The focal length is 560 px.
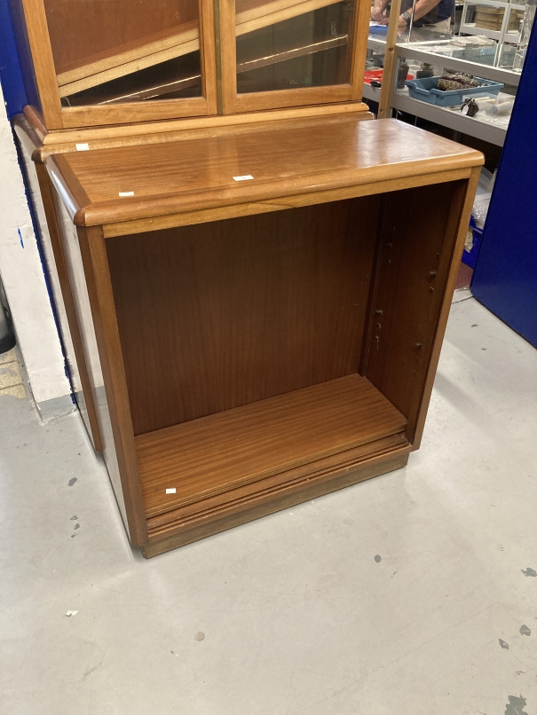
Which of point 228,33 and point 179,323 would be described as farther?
point 179,323

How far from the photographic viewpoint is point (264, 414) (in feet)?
5.60

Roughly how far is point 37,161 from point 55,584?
0.97m

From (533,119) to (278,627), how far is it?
1.88m

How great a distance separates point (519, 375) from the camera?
2.07 meters

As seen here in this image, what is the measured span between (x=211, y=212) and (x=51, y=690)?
3.34ft

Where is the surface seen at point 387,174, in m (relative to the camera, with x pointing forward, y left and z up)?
(1.13, -0.24, 0.37)

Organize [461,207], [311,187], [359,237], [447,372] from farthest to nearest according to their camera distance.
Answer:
[447,372] > [359,237] > [461,207] > [311,187]

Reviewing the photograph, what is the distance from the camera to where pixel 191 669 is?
1.20 m

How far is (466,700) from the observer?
1.16 metres

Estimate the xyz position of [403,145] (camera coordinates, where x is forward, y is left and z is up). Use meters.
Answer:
(1.25, -0.30, 0.47)

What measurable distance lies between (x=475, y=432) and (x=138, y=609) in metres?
1.16

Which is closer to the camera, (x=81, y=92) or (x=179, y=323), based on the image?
(x=81, y=92)

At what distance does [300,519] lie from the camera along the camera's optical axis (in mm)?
1533

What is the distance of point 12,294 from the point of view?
5.11ft

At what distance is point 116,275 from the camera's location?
1327 mm

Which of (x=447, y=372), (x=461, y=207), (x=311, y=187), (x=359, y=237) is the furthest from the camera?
(x=447, y=372)

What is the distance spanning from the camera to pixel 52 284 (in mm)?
1558

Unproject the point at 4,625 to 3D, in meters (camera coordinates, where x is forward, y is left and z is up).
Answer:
(1.26, 0.59, -0.60)

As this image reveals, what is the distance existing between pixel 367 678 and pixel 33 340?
49.0 inches

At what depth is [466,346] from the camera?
87.0 inches

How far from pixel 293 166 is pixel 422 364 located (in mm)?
680
